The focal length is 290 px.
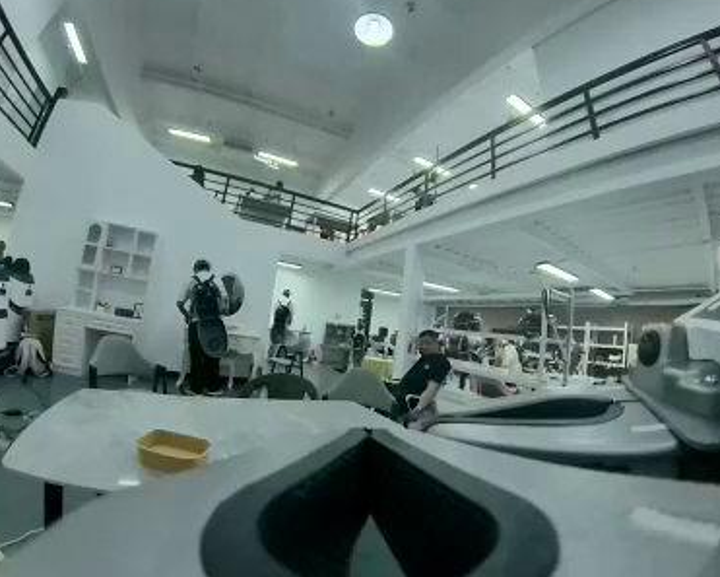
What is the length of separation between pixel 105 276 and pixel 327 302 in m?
4.41

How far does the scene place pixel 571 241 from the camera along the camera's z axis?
3267 millimetres

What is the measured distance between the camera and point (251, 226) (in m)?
3.98

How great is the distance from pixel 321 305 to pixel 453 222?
3.95 meters

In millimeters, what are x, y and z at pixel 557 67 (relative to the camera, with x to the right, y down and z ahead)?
(2207, -2476, 2433)

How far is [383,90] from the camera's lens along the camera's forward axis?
197.51 inches

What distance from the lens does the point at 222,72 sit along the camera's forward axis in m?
4.91

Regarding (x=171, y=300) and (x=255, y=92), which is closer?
(x=171, y=300)

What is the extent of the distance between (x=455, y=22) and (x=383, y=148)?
276.1cm

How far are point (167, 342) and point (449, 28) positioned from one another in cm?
577.7

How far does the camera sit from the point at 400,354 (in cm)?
402.6

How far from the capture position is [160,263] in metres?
3.26

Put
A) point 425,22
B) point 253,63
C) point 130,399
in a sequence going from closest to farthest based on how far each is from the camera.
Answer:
point 130,399
point 425,22
point 253,63

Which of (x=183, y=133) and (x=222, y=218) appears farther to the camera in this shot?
(x=183, y=133)

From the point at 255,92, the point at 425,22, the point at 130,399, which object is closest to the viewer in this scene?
the point at 130,399

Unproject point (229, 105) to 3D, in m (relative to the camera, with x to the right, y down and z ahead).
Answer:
(-3.013, -4.221, 5.827)

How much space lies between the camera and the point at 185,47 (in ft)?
13.77

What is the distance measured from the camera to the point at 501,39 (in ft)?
9.30

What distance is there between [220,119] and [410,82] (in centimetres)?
468.4

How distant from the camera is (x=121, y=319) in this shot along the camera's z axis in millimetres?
2837

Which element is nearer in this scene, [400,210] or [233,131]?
[400,210]

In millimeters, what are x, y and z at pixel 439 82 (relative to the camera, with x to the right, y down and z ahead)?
(1243, -3232, 3960)

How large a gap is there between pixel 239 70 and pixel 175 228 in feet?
12.82
